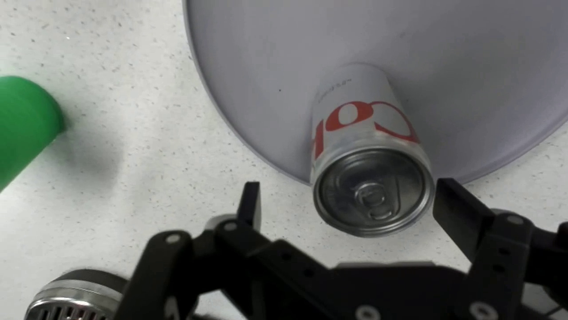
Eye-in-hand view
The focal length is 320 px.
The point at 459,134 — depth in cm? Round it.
~24 centimeters.

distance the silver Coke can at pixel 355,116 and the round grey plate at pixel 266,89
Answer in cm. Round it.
~10 centimeters.

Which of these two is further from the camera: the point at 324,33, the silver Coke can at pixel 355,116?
The point at 324,33.

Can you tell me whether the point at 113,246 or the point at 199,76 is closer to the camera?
The point at 199,76.

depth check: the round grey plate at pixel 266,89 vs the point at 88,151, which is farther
The point at 88,151.

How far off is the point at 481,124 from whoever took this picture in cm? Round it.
~24 centimeters.

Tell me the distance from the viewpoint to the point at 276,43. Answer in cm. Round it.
~22 centimeters.

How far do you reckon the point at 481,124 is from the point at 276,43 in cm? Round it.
~16 centimeters.

